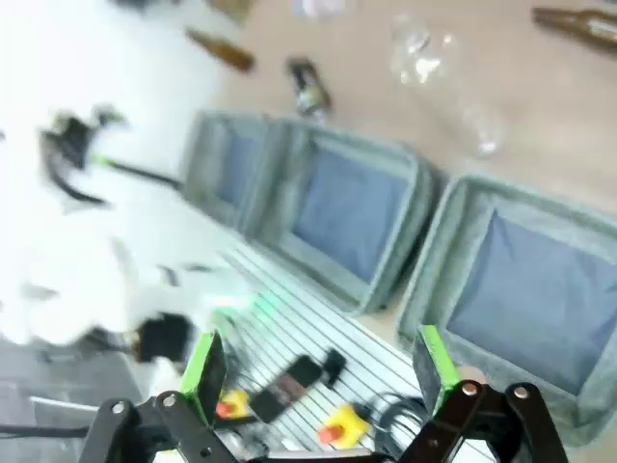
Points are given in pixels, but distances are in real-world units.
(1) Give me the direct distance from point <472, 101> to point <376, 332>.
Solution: Around 37.1cm.
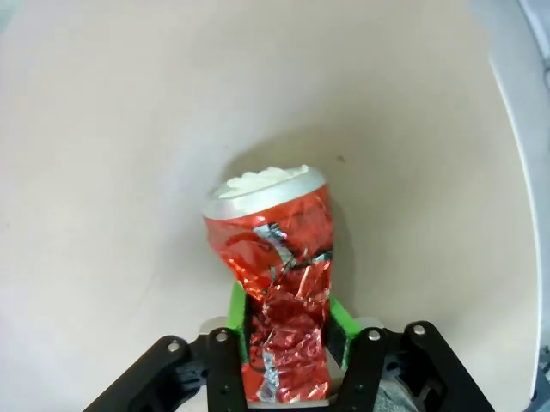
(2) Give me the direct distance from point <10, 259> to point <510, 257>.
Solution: Around 35.7cm.
